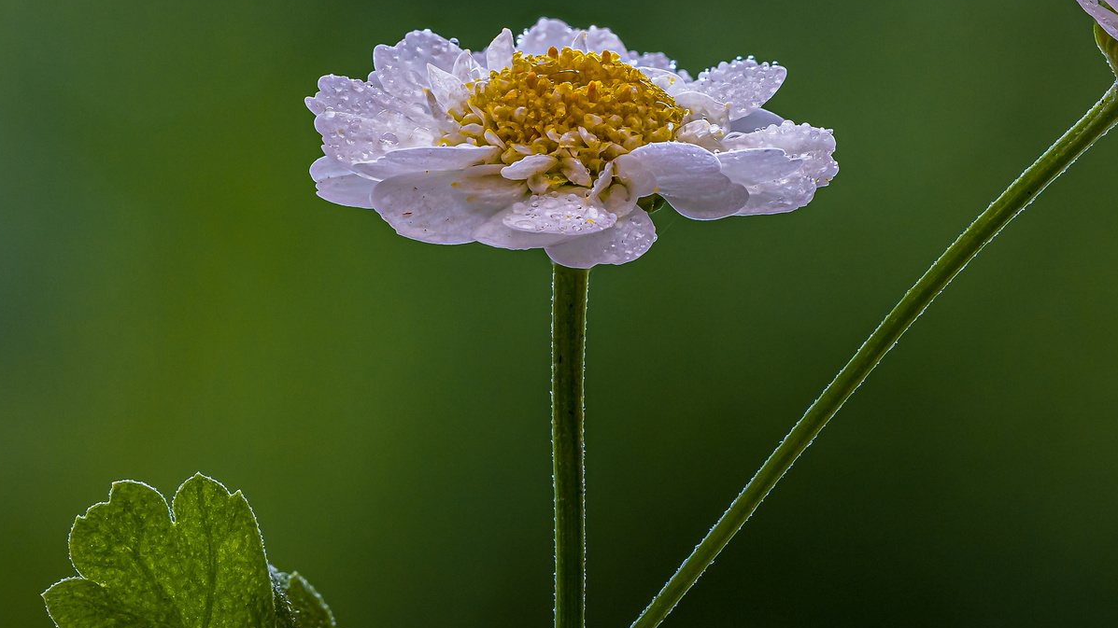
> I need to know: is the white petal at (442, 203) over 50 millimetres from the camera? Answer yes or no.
Yes
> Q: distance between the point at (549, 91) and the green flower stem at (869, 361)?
Roughly 17 millimetres
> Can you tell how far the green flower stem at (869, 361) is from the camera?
Roughly 69 millimetres
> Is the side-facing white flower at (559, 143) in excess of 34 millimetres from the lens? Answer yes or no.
Yes
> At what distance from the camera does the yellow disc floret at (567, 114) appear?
Roughly 71 millimetres
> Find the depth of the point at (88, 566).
Roughly 69 millimetres
